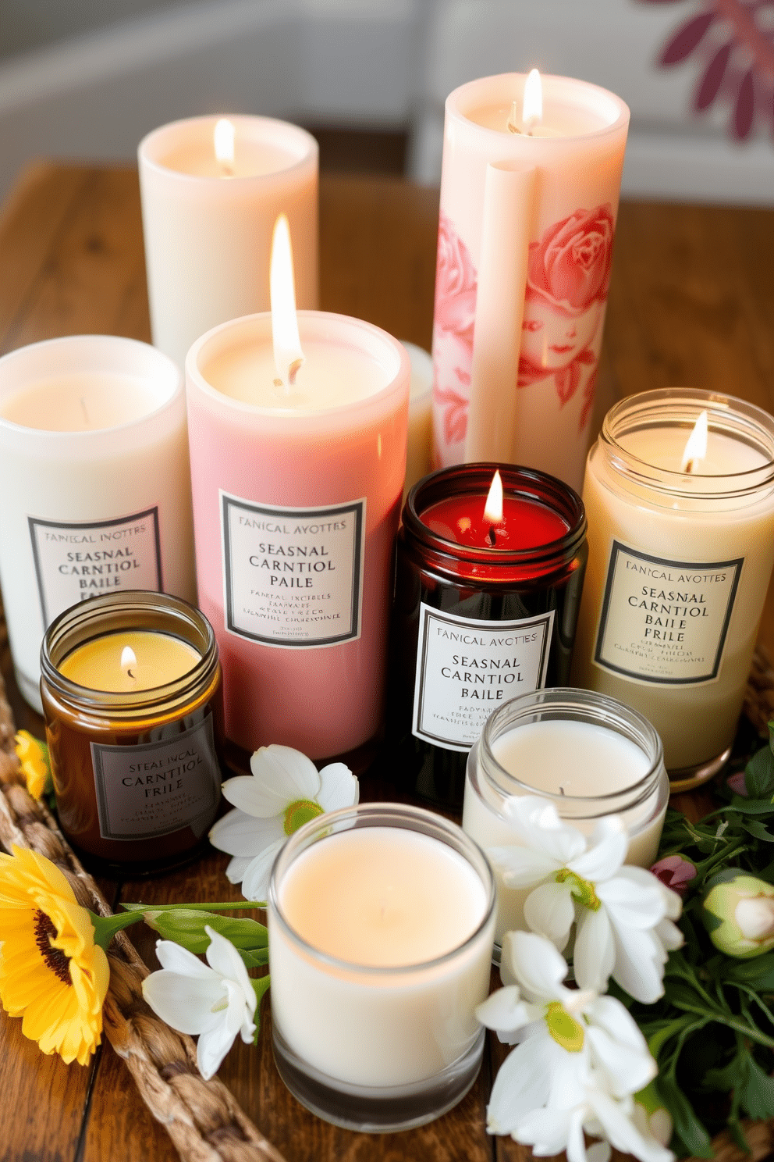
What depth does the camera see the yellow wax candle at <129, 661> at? roughly 615 mm
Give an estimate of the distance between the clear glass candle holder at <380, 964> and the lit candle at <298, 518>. roughly 152 mm
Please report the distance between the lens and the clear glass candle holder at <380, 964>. roughly 531 mm
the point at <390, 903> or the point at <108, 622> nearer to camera the point at <390, 903>
